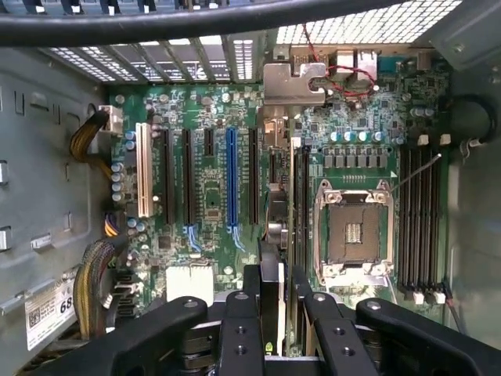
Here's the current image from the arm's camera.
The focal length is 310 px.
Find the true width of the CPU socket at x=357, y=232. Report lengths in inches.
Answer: roughly 3.0 in
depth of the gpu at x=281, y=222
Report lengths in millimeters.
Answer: roughly 154 mm
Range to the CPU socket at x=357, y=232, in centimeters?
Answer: roughly 29.5 cm
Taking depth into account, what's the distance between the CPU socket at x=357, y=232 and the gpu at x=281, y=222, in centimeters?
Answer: roughly 16.7 cm
